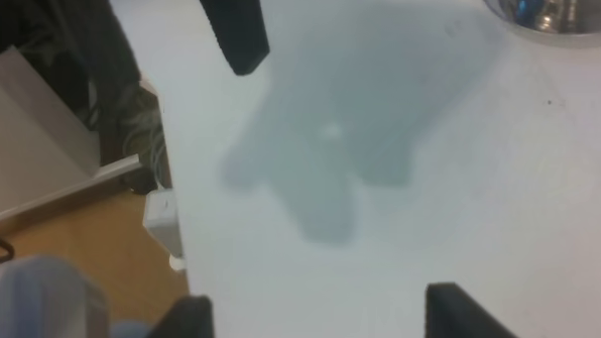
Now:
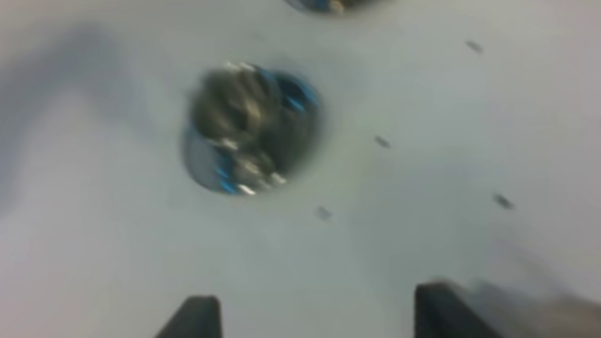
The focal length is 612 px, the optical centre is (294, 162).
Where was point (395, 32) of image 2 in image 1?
out of view
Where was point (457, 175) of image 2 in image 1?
out of view
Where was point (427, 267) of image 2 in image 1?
out of view
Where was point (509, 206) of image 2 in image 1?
out of view
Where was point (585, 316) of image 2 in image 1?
out of view
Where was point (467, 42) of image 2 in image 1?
out of view
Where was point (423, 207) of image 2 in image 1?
out of view
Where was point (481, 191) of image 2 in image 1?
out of view
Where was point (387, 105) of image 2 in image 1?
out of view
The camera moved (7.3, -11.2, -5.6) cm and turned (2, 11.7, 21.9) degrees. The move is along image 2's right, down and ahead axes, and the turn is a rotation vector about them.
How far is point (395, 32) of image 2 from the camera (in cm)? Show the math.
Same point in image 1: out of view, so can't triangulate
Depth by eye ≈ 39.9 cm
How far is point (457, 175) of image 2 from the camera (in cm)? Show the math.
Same point in image 1: out of view, so can't triangulate
Depth by eye ≈ 34.2 cm
